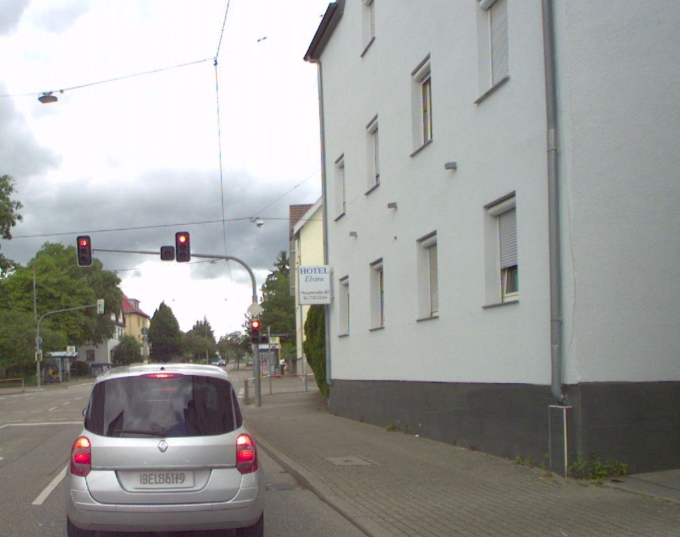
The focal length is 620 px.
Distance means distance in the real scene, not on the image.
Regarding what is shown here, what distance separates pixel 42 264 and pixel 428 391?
58356 millimetres

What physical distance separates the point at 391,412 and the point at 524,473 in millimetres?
5024

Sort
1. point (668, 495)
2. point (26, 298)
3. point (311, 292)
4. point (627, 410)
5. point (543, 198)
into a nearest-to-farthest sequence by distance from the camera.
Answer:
point (668, 495) → point (627, 410) → point (543, 198) → point (311, 292) → point (26, 298)

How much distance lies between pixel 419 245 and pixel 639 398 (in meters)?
4.84

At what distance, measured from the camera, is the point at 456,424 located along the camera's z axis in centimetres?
1041

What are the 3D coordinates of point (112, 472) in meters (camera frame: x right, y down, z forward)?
(-1.73, 1.54, 4.37)

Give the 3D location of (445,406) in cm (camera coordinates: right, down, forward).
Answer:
(162, 226, 1079)

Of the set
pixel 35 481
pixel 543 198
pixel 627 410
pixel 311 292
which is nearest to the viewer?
pixel 35 481

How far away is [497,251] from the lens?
9995 millimetres

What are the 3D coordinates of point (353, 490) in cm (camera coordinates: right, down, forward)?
(14, 249, 709)

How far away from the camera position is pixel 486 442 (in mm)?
9603

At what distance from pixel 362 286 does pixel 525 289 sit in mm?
6052

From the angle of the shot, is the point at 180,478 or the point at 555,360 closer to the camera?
the point at 180,478

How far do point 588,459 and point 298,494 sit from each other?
3.25 metres

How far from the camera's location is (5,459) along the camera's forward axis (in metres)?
8.97

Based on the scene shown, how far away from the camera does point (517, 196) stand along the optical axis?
920 cm

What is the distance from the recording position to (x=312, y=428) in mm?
13223

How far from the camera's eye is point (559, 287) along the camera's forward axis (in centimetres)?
820

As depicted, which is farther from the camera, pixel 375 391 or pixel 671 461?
pixel 375 391

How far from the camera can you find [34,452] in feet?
32.3

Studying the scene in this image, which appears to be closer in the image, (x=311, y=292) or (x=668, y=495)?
(x=668, y=495)

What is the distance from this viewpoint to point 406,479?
301 inches

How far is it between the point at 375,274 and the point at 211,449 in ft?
32.4
